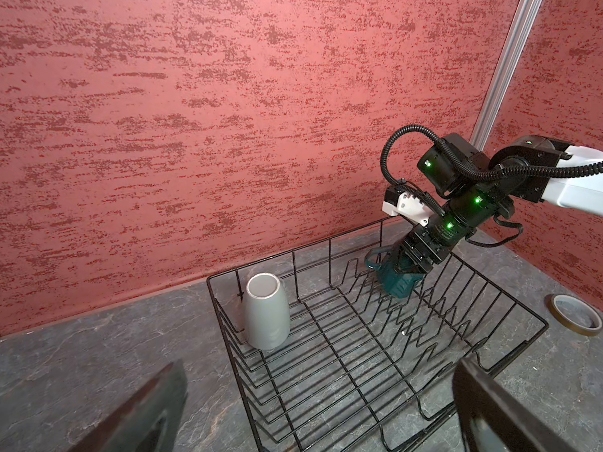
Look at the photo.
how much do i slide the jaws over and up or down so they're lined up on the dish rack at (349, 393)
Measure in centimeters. 5 right; 33 down
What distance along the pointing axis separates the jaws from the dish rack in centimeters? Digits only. 20
